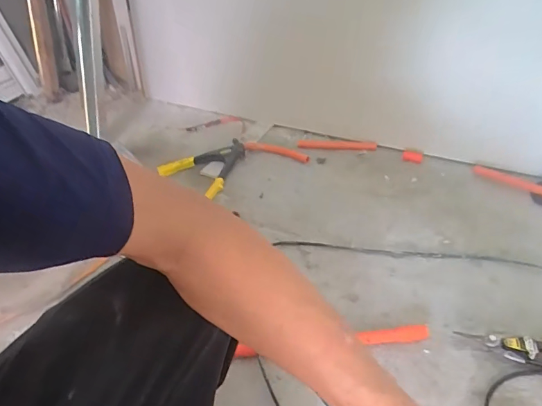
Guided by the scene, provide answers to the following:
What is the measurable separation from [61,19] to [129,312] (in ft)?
6.301

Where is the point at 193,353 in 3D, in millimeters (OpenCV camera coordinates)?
(-63, 122, 323)

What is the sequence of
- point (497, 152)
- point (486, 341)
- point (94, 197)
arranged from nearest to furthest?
point (94, 197) < point (486, 341) < point (497, 152)

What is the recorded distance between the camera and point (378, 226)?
92.3 cm

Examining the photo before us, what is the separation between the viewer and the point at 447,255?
2.749 feet

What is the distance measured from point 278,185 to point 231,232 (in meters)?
0.855

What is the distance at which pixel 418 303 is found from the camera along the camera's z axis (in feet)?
2.449

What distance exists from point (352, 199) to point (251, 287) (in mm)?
789

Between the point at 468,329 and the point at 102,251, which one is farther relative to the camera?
the point at 468,329

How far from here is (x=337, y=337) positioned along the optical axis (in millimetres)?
280

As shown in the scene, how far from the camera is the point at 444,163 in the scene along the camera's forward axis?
1102 mm

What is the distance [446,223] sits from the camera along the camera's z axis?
0.904 meters

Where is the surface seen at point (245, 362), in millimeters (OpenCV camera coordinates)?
(-45, 275, 686)

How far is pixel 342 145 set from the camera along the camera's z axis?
1.224 metres

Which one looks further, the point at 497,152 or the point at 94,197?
the point at 497,152

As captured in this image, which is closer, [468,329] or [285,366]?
[285,366]

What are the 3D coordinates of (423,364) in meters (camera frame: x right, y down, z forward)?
(0.252, 0.267, 0.661)

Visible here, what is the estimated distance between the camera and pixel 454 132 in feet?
3.580

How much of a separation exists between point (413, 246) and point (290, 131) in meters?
0.663

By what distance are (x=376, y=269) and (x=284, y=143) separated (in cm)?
59.6

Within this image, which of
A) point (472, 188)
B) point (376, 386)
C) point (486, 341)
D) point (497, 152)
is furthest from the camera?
point (497, 152)

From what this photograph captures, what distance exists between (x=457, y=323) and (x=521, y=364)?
10.8cm

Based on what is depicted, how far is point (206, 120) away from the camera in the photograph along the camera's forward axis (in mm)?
1496
